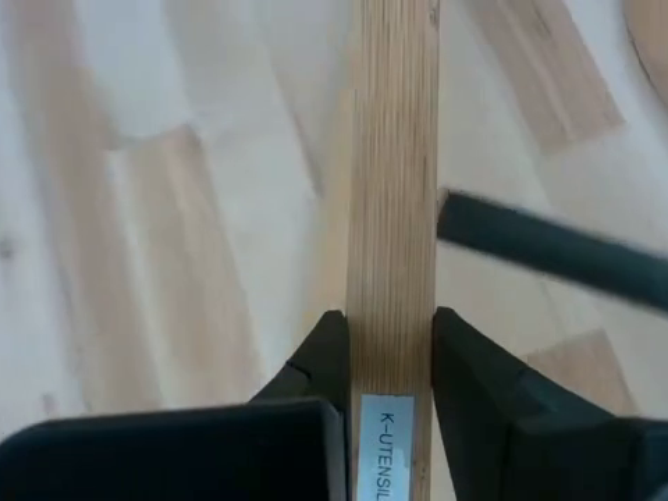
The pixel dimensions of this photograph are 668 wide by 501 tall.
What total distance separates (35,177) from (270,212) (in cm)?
11.7

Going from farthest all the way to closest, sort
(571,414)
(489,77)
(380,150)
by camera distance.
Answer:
(489,77), (380,150), (571,414)

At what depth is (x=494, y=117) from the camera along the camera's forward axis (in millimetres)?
190

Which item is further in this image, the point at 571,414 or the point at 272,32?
the point at 272,32

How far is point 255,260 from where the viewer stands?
0.196 m

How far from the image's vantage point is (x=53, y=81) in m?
0.230

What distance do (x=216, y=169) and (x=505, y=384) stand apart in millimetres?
170

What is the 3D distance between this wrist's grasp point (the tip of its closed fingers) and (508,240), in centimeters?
9.2

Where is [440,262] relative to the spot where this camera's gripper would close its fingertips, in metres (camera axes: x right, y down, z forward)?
(0.026, -0.015, 0.073)

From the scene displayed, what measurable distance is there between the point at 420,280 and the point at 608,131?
0.454 ft

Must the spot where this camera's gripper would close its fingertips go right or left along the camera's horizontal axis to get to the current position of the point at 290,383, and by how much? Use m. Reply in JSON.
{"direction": "left", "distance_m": 0.024}

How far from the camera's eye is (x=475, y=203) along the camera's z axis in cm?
18.4

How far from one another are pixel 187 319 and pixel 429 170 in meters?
0.137

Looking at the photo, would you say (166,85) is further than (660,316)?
Yes

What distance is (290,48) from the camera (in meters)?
0.212

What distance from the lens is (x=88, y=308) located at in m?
0.205

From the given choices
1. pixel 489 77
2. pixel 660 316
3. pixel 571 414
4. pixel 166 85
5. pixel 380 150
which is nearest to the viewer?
pixel 571 414

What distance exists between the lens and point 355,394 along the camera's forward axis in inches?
2.58

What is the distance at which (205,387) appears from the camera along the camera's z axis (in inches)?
7.48

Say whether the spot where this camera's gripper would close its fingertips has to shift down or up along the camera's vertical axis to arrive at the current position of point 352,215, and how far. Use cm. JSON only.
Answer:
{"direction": "up", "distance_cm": 2.8}

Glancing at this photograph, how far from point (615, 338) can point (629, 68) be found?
11.5cm

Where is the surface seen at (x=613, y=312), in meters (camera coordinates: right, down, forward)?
(0.109, 0.024, 0.168)

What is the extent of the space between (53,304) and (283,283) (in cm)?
10.5

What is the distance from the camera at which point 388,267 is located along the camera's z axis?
99mm

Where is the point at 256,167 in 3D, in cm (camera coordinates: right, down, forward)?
(-3.4, -3.7, 20.4)

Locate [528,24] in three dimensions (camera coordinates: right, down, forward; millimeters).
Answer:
(86, -101, 195)

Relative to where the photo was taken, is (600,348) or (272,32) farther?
(272,32)
